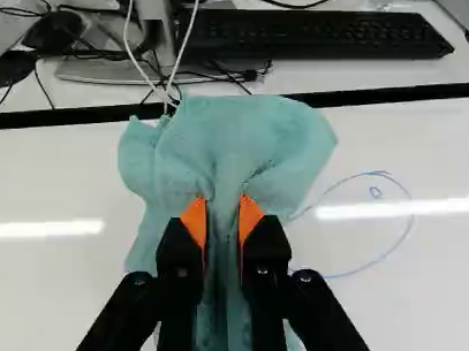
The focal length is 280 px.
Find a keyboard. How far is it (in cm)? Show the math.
Pixel: (224, 32)
Opposite edges: (191, 34), (438, 34)
Size in the image = 438 - 191 = 247 px
Real size ≈ 41.1 cm
Distance = focal length × real size / size in the image = 280 × 41.1 / 247 = 46.6 cm
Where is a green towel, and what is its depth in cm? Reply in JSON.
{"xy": [180, 151], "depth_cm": 19.2}
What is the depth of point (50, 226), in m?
0.312
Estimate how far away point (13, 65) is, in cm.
44.0
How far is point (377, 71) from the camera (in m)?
0.439
